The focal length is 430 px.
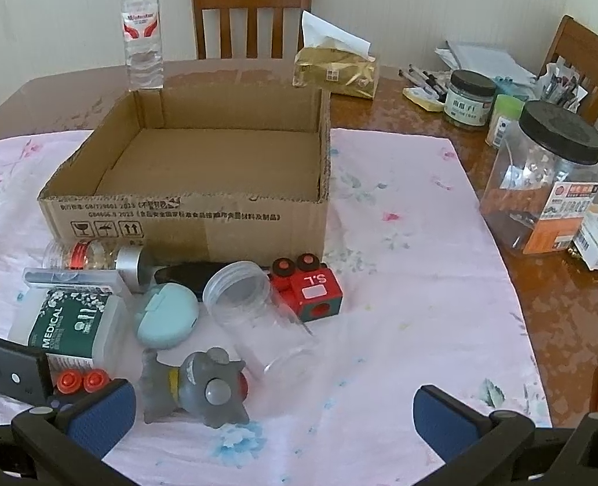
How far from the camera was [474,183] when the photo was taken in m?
0.506

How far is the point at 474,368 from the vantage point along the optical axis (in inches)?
12.36

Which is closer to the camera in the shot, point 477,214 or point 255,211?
point 255,211

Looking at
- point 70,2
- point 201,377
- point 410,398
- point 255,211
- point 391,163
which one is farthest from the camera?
point 70,2

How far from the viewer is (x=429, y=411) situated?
118 millimetres

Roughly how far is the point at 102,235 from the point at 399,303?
10.40 inches

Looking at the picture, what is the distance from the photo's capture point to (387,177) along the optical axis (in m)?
0.495

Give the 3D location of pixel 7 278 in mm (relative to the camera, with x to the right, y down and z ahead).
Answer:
(-286, 29, 355)

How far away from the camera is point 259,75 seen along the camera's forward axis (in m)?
0.720

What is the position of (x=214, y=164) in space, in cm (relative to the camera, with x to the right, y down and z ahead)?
(-9.5, -9.0, 47.9)

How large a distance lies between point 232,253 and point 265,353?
97 millimetres

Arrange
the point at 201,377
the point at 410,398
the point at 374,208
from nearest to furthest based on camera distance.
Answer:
the point at 201,377
the point at 410,398
the point at 374,208

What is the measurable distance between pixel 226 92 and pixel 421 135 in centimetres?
27.4

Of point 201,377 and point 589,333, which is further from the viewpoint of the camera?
point 589,333

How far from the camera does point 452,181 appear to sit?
0.501m

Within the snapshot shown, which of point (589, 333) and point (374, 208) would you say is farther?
point (374, 208)

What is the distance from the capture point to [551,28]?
126.9 cm

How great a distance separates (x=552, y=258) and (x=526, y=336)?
5.15 inches

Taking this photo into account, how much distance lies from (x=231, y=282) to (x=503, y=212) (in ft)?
0.970

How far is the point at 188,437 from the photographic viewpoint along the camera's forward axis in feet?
0.862

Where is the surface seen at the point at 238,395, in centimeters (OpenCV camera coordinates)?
(-3.9, 9.9, 26.6)

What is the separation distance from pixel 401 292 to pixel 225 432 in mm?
191

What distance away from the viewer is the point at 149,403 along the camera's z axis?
25.7 cm
